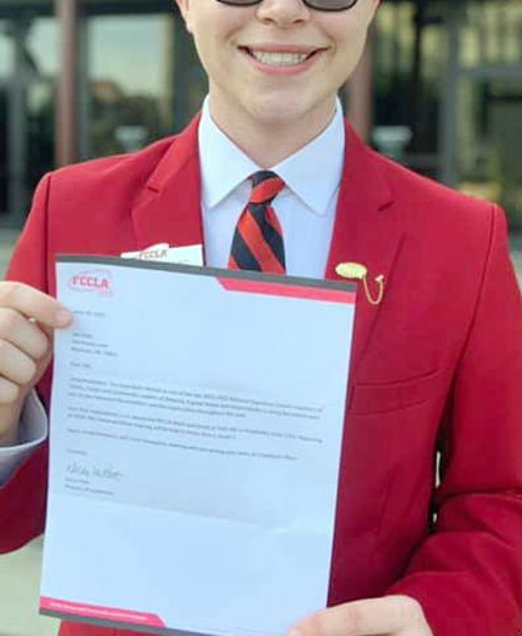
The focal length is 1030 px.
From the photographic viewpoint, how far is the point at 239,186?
1279mm

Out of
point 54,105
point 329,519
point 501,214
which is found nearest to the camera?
point 329,519

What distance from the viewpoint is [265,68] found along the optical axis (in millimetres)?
1204

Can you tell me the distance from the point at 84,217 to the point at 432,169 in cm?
1339

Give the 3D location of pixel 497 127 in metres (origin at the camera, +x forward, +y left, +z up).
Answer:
(13.89, -3.22, 2.58)

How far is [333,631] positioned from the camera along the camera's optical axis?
1042 mm

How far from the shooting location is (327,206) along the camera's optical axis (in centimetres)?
129

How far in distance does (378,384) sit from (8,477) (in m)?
0.46

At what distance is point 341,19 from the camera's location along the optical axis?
120 centimetres

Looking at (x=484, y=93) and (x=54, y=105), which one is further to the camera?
(x=54, y=105)

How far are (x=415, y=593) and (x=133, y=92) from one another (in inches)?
611

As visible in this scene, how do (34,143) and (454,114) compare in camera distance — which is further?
(34,143)

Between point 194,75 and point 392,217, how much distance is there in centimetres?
1487

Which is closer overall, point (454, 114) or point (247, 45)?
point (247, 45)

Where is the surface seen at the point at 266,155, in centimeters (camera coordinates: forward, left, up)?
(127, -1, 20)

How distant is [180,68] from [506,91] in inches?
197

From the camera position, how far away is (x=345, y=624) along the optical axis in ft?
3.42

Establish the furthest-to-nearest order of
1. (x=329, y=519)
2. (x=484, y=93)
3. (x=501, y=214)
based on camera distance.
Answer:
(x=484, y=93) → (x=501, y=214) → (x=329, y=519)

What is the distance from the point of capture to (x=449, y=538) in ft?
4.07

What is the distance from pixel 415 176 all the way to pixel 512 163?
42.8 ft

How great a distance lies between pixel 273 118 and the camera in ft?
4.02

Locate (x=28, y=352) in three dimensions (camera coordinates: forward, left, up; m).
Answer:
(1.11, 0.25, -0.04)

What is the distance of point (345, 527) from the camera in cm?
122
